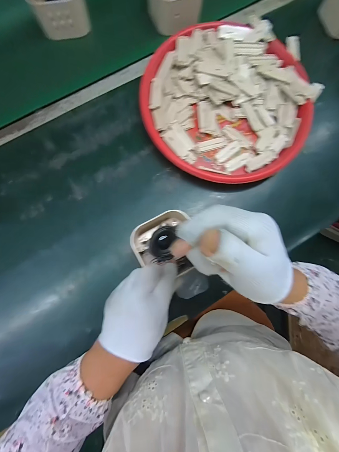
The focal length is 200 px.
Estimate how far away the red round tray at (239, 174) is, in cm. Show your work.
Edges: (138, 103), (313, 103)
True size ≈ 31.1 cm
Apparent size = 313 − 138 = 175 px
Distance from the camera = focal length × true size / apparent size = 200 × 31.1 / 175 = 35.5 cm
